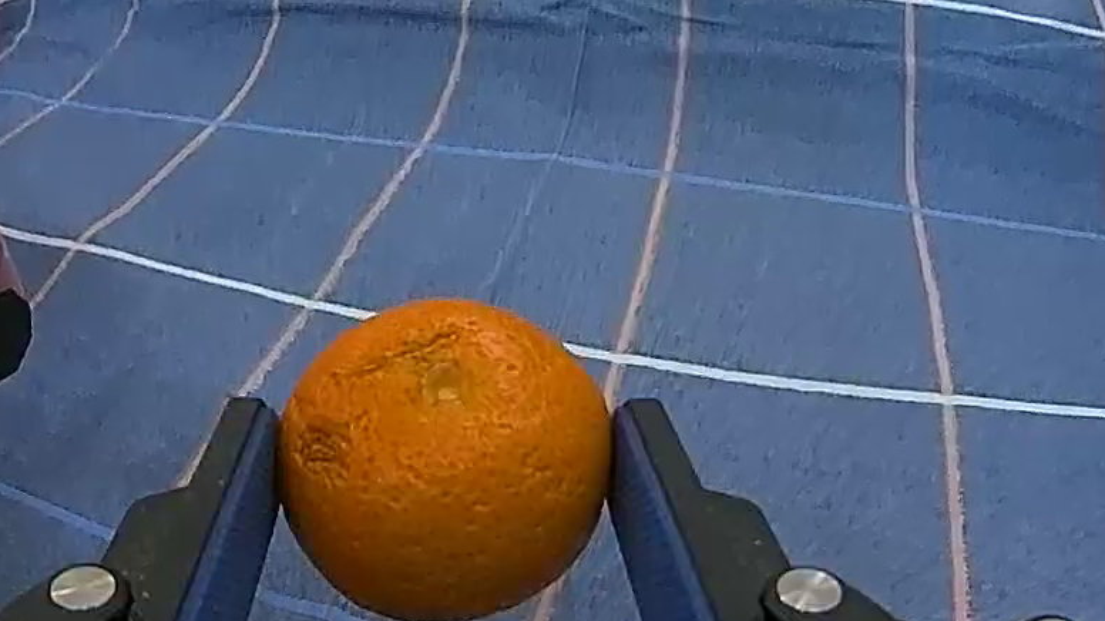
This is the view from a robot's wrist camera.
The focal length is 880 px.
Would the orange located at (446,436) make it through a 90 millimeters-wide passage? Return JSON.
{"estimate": true}
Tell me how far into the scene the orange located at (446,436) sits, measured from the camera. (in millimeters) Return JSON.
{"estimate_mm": 102}
